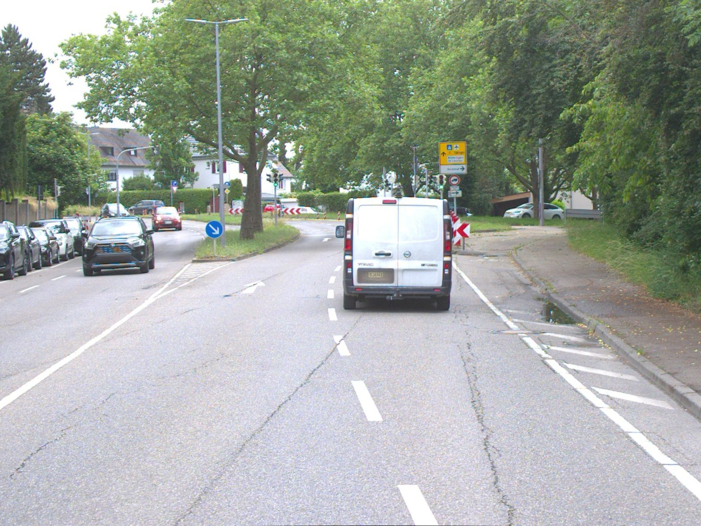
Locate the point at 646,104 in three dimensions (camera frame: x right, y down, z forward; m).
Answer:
(4.64, -2.47, 23.42)

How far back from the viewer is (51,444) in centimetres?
1052

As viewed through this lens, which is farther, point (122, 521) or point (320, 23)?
point (320, 23)

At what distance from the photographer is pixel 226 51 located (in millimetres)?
61276

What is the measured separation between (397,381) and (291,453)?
4.69m

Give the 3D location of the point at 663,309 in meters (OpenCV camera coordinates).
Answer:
(5.15, 0.76, 24.66)

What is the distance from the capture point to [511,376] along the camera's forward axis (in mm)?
15584

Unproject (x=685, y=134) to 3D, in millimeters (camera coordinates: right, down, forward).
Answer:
(5429, -2070, 24287)

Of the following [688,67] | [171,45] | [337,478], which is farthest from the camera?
[171,45]

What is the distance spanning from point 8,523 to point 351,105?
55322 mm

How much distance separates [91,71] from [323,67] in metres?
9.25

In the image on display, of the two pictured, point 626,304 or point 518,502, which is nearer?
point 518,502

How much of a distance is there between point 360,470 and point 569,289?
2145cm

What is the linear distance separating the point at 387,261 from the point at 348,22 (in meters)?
42.6

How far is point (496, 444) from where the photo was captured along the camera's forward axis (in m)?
10.8

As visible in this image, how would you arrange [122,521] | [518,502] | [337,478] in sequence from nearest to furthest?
[122,521] < [518,502] < [337,478]

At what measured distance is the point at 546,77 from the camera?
34132 millimetres

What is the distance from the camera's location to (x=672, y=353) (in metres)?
17.0

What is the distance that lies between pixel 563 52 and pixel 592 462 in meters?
25.6

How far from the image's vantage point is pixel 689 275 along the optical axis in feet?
87.7

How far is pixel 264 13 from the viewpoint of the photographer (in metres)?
59.2

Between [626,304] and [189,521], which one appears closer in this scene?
[189,521]

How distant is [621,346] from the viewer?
18.9 m
